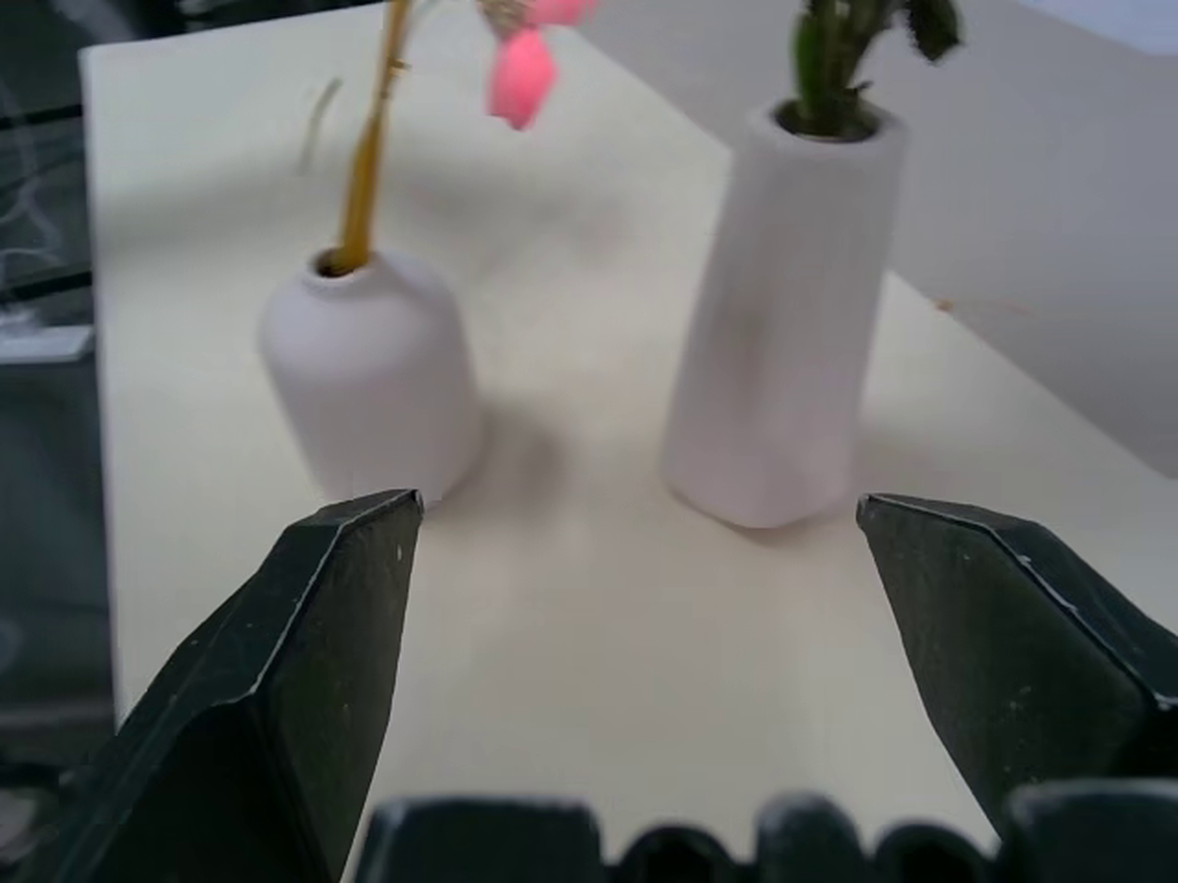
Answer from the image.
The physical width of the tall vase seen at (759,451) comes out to 5.4 centimeters.
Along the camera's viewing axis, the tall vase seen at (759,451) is 24.4 centimeters out.
